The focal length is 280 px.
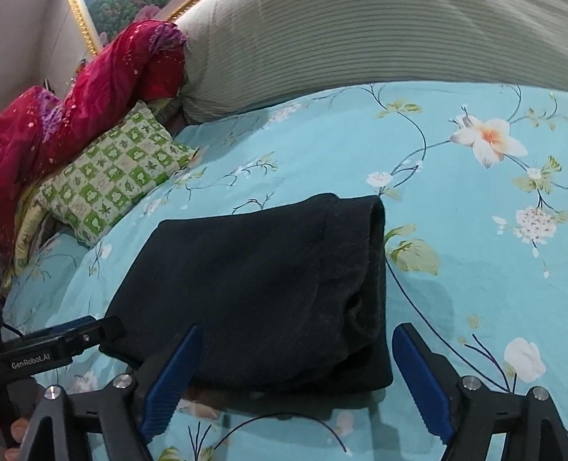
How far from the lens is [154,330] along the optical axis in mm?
181

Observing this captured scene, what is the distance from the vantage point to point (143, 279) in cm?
22.5

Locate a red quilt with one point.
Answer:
(32, 136)

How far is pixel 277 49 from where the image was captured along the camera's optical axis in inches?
19.13

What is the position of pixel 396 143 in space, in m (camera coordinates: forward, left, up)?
(0.329, -0.146, 0.117)

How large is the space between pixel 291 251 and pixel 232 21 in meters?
0.578

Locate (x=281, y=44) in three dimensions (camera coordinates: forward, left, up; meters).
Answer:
(0.474, 0.010, 0.387)

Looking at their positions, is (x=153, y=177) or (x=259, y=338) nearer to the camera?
(x=259, y=338)

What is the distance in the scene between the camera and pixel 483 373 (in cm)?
11.7

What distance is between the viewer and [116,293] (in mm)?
228

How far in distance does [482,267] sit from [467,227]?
4.7cm

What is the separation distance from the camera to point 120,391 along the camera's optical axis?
0.204 ft

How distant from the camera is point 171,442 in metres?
0.150

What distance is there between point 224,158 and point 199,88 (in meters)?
0.313

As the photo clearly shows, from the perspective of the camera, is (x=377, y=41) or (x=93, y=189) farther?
(x=93, y=189)

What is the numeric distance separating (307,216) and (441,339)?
0.122 m

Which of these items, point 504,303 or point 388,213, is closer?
point 504,303

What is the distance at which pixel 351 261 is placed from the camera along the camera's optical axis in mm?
142
